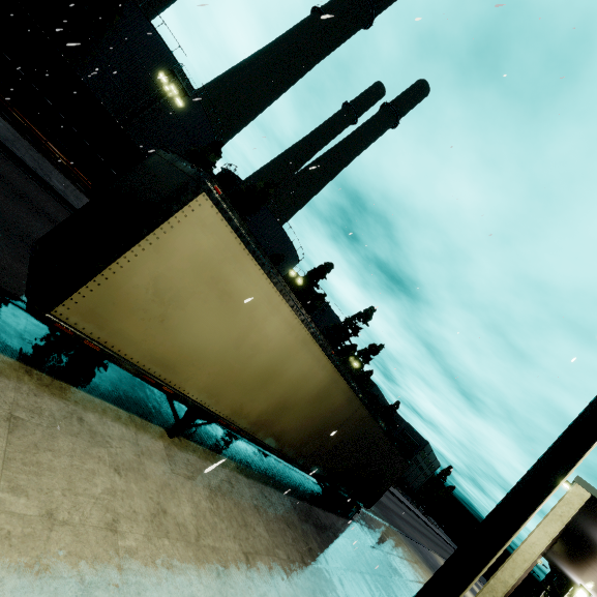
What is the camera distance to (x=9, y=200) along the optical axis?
1008cm

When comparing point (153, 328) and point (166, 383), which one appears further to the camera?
point (166, 383)

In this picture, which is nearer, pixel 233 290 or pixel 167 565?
pixel 167 565

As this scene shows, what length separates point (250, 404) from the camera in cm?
707

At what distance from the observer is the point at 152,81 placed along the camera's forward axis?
33550 millimetres

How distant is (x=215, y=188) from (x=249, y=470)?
7.31 metres

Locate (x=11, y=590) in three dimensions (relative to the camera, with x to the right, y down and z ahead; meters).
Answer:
(-2.27, 2.32, 2.63)

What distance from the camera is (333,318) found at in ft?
198

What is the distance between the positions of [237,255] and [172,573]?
431cm

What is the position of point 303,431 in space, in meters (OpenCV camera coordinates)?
(0.14, 3.56, 8.68)

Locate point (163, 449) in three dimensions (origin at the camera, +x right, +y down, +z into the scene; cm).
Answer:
(-244, 276, 603)

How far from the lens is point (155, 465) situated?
215 inches

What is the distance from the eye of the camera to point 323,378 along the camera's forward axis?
316 inches

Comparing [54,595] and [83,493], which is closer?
[54,595]

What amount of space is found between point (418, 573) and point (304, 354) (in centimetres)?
1874

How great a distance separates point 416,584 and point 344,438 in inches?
454

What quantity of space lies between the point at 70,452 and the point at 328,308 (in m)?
56.3

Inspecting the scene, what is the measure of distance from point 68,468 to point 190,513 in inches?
84.2

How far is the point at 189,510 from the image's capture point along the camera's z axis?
527cm

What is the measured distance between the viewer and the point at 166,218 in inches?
177

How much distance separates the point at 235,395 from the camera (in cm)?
670

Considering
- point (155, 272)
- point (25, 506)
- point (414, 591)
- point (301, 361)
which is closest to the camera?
point (25, 506)

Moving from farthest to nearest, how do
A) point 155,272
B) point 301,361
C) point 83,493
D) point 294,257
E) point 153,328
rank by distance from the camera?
point 294,257, point 301,361, point 153,328, point 155,272, point 83,493
